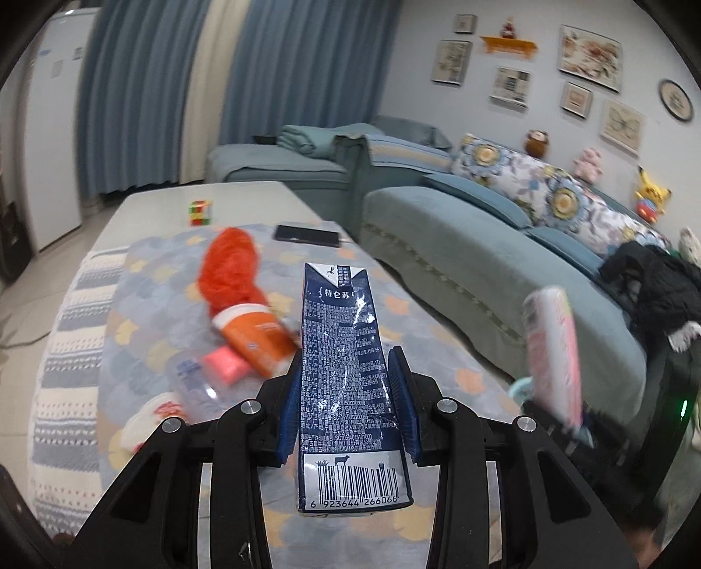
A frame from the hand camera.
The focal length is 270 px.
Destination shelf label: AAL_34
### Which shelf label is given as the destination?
The destination shelf label is AAL_34.

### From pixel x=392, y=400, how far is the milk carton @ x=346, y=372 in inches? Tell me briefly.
~0.9in

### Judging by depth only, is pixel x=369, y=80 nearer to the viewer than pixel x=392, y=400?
No

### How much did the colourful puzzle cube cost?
The photo doesn't show a price, so I can't tell what the cube cost.

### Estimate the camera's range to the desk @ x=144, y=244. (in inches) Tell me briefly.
Roughly 19.4in from the viewpoint.

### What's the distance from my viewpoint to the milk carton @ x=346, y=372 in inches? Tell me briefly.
Depth: 4.3in.

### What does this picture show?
A black gripper holds a dark blue and white carton above a cloth-covered table with assorted items, in a room with a sofa, curtains and framed pictures.

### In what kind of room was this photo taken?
A living room

